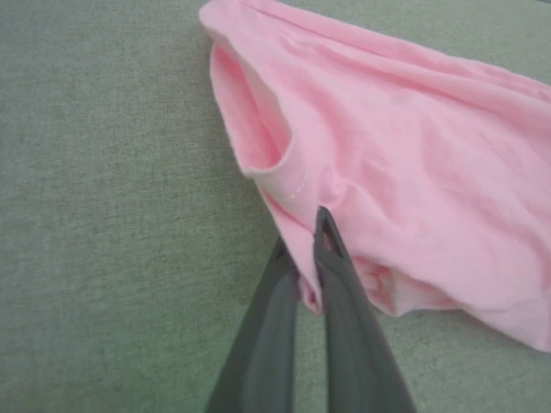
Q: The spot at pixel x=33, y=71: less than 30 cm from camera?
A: yes
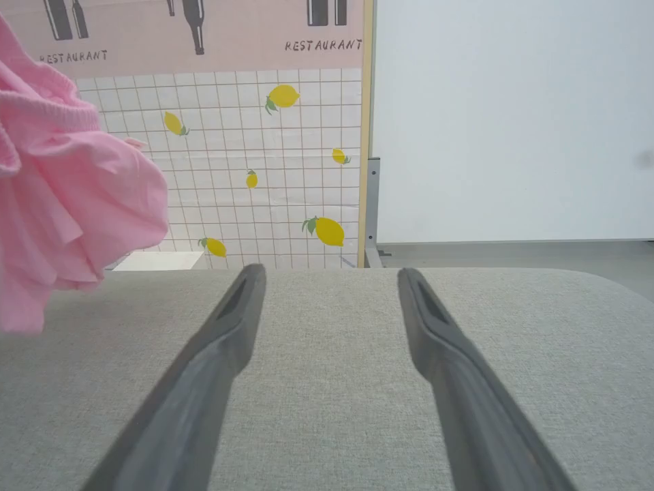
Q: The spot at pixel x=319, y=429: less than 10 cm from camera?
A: no
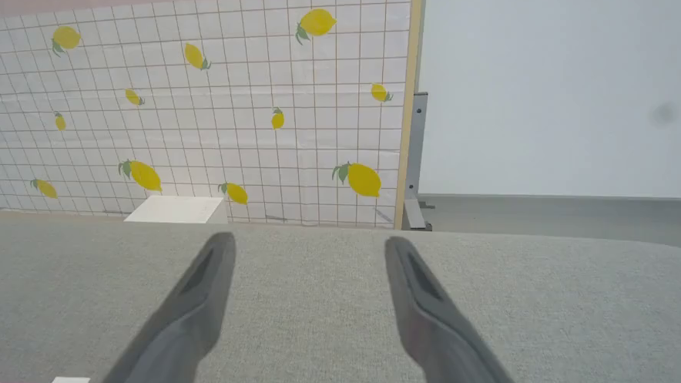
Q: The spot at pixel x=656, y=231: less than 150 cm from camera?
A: yes
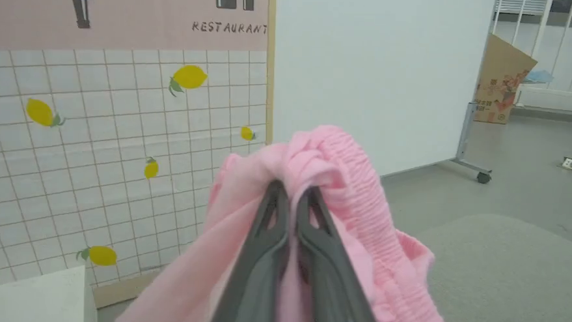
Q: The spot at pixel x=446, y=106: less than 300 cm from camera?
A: yes
